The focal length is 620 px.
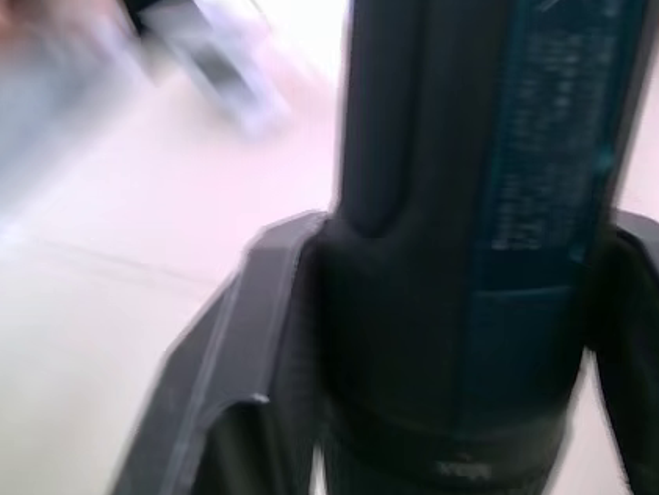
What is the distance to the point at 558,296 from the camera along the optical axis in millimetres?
68

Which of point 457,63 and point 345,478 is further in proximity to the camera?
point 345,478

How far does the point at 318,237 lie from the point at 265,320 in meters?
0.019

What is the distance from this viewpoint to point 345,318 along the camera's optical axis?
0.076 metres

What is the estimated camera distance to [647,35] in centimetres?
5.6

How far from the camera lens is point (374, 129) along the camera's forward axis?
2.54 inches

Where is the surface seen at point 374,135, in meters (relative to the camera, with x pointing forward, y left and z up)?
(0.065, -0.005, 0.012)

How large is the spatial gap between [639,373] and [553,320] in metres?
0.011

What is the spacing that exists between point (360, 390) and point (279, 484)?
0.019 metres

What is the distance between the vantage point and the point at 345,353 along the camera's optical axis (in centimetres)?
7.9

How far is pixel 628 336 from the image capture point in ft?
0.228

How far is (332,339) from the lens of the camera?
8.0cm

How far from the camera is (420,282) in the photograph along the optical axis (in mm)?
67

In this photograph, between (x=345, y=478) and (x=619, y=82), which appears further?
(x=345, y=478)

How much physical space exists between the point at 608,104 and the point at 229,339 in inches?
1.77

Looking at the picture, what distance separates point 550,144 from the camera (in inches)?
2.30

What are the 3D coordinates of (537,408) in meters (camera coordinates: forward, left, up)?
(0.076, -0.026, -0.020)

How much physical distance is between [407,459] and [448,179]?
1.55 inches

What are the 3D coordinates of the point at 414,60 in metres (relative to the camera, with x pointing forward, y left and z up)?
(0.059, -0.008, 0.018)

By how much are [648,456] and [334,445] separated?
0.138 feet
